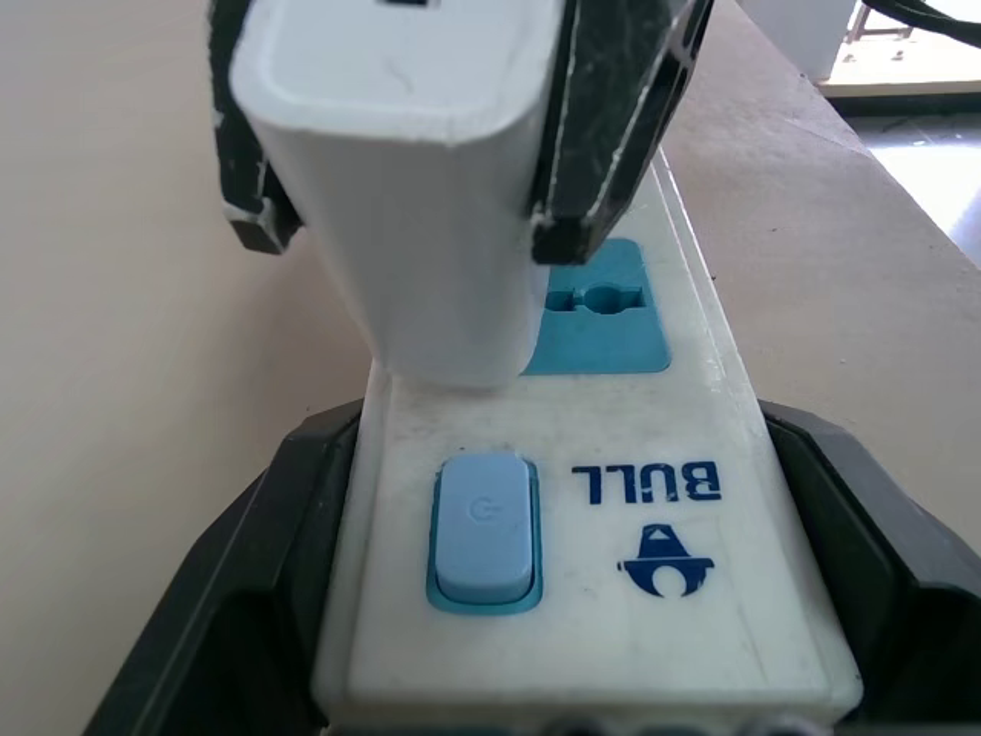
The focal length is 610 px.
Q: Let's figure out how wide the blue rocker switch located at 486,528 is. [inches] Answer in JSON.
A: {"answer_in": 0.5}
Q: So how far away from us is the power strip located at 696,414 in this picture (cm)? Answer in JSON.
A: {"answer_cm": 8.8}
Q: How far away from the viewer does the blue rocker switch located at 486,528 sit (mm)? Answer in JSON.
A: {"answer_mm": 74}
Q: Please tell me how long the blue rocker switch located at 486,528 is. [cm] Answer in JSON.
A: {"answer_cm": 1.9}
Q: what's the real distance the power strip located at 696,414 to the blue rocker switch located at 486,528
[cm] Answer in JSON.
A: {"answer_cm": 3.6}
